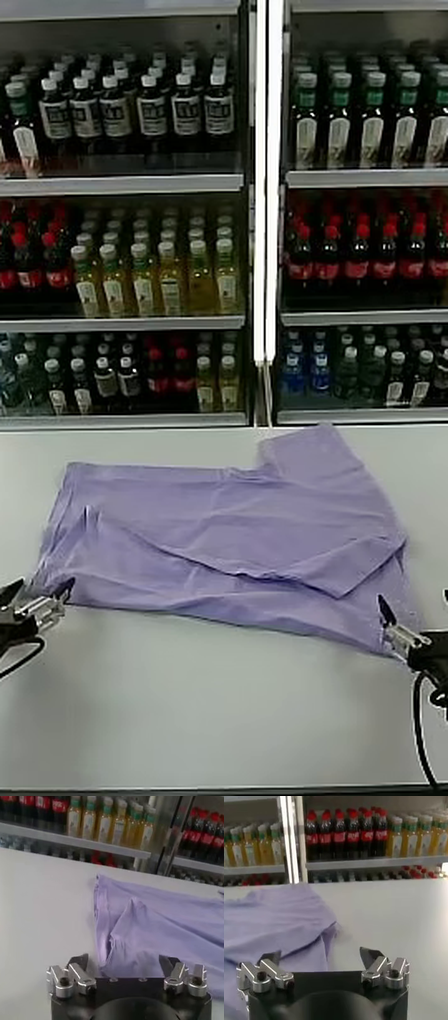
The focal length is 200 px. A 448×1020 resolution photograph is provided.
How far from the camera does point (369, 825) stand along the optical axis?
1.017m

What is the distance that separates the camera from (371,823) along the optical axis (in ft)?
3.332

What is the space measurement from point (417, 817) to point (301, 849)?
615 millimetres

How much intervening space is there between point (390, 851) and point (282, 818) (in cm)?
57.2

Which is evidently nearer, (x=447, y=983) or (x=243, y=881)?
(x=447, y=983)

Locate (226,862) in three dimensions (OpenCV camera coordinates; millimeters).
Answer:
(-600, -253, 1038)

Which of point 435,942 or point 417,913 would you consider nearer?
point 435,942

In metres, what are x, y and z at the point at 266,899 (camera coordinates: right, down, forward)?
(-0.168, -0.020, 0.466)

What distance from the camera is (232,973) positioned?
0.846ft

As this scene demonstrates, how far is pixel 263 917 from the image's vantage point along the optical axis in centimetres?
39.4

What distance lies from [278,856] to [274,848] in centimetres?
4.8

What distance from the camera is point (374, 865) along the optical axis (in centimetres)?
108.5

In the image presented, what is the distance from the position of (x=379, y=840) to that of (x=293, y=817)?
1.464 ft

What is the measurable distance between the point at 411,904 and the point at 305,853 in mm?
715

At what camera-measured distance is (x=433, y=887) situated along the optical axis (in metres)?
0.538

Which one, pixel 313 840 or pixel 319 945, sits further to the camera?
pixel 313 840

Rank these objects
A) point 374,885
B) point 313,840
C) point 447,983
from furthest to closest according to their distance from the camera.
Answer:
1. point 313,840
2. point 374,885
3. point 447,983

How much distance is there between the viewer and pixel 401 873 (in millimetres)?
1284

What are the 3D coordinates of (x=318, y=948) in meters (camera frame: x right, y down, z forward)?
(-0.028, 0.062, 0.305)

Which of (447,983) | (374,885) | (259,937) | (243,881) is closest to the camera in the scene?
(447,983)

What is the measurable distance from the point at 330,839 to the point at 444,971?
897mm

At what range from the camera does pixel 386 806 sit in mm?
1280

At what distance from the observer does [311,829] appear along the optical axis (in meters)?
1.002
